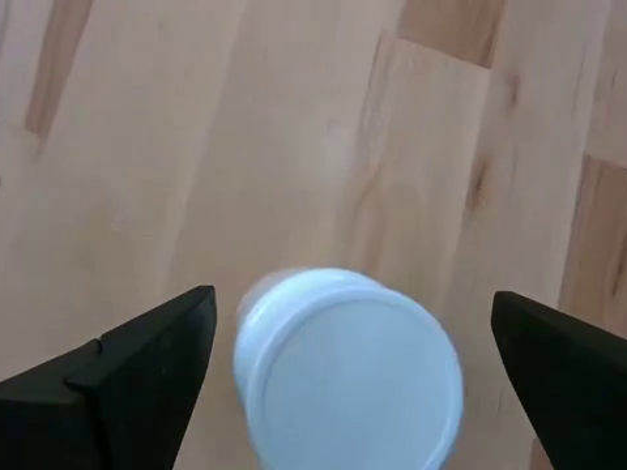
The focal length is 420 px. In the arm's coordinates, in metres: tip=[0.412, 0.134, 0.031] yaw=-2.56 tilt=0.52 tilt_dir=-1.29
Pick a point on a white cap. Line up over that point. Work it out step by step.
White cap: at (348, 364)
Spot straight below the gripper: (362, 312)
Gap right in the picture ≈ -0.014 m
Gap up in the picture ≈ -0.006 m
Picture right, in the arm's axes = (cos(yaw), sin(yaw)) = (cos(-2.56), sin(-2.56)) = (-0.836, -0.549)
Picture up, in the arm's axes = (-sin(yaw), cos(yaw)) = (0.549, -0.836)
Move = gap right × picture right + gap up × picture up = -0.014 × (-0.836, -0.549) + (-0.006) × (0.549, -0.836) = (0.008, 0.013) m
Target = tip + move = (0.412, 0.134) + (0.008, 0.013) = (0.420, 0.147) m
Distance to move = √(0.008² + 0.013²) = 0.015 m
Lined up to begin with (within 0.02 m)? 0.015 < 0.02, so yes
